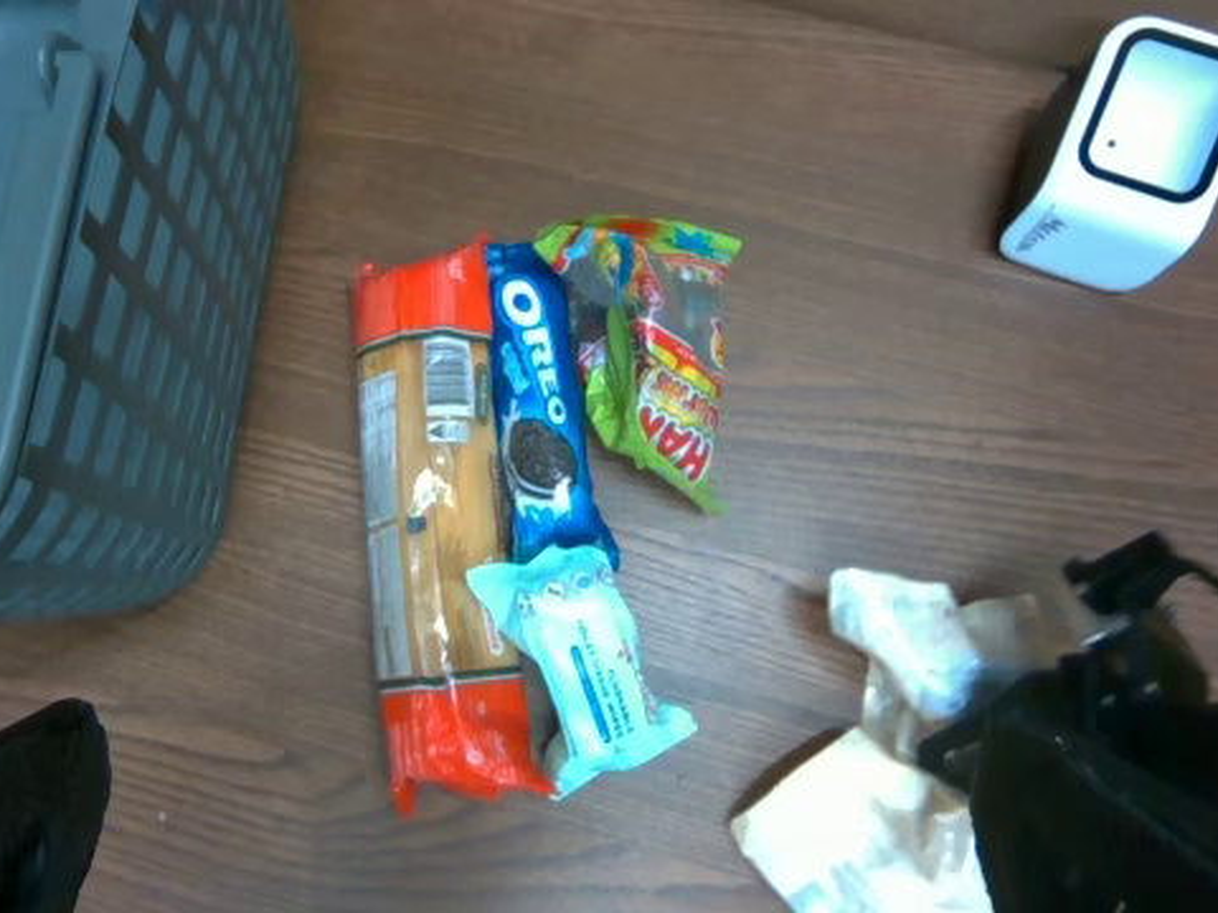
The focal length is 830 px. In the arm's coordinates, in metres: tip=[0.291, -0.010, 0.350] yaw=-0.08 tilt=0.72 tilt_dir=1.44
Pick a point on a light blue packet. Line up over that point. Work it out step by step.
Light blue packet: at (554, 599)
Going straight down, the gripper lands at: (498, 699)
Gap right in the picture ≈ 0.026 m
Gap up in the picture ≈ 0.047 m
Picture right, in the arm's axes = (cos(yaw), sin(yaw)) = (cos(-0.08), sin(-0.08)) = (0.997, -0.080)
Picture up, in the arm's axes = (-sin(yaw), cos(yaw)) = (0.080, 0.997)
Move = gap right × picture right + gap up × picture up = 0.026 × (0.997, -0.080) + 0.047 × (0.080, 0.997) = (0.030, 0.045) m
Target = tip + move = (0.291, -0.010) + (0.030, 0.045) = (0.321, 0.035) m
Distance to move = √(0.030² + 0.045²) = 0.054 m
Already lined up (within 0.02 m)? 0.054 ≥ 0.02, so no
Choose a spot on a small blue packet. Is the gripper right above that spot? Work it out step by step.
Small blue packet: at (536, 389)
Going straight down, the gripper lands at: (498, 699)
Gap right in the picture ≈ 0.017 m
Gap up in the picture ≈ 0.162 m
Picture right, in the arm's axes = (cos(yaw), sin(yaw)) = (cos(-0.08), sin(-0.08)) = (0.997, -0.080)
Picture up, in the arm's axes = (-sin(yaw), cos(yaw)) = (0.080, 0.997)
Move = gap right × picture right + gap up × picture up = 0.017 × (0.997, -0.080) + 0.162 × (0.080, 0.997) = (0.030, 0.160) m
Target = tip + move = (0.291, -0.010) + (0.030, 0.160) = (0.321, 0.150) m
Distance to move = √(0.030² + 0.160²) = 0.163 m
Lined up (within 0.02 m)? 0.163 ≥ 0.02, so no
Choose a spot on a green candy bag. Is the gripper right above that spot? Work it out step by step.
Green candy bag: at (643, 267)
Going straight down, the gripper lands at: (498, 699)
Gap right in the picture ≈ 0.071 m
Gap up in the picture ≈ 0.218 m
Picture right, in the arm's axes = (cos(yaw), sin(yaw)) = (cos(-0.08), sin(-0.08)) = (0.997, -0.080)
Picture up, in the arm's axes = (-sin(yaw), cos(yaw)) = (0.080, 0.997)
Move = gap right × picture right + gap up × picture up = 0.071 × (0.997, -0.080) + 0.218 × (0.080, 0.997) = (0.088, 0.212) m
Target = tip + move = (0.291, -0.010) + (0.088, 0.212) = (0.379, 0.202) m
Distance to move = √(0.088² + 0.212²) = 0.230 m
Lined up (within 0.02 m)? 0.230 ≥ 0.02, so no
